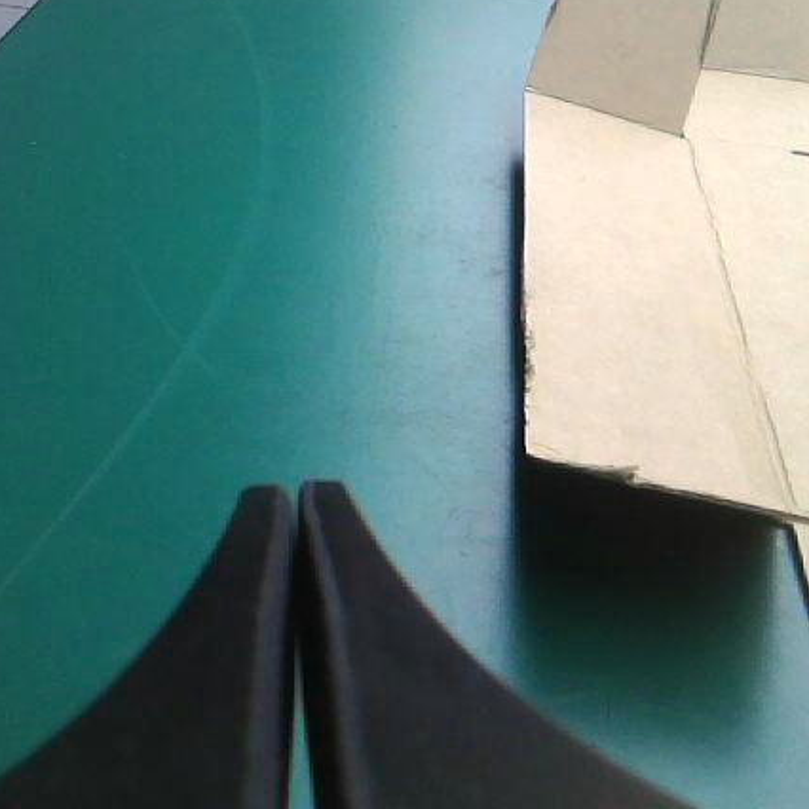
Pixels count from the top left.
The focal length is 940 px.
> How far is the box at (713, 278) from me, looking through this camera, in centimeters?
43.2 cm
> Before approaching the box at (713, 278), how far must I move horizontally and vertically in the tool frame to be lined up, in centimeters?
right 19.6 cm / down 6.9 cm
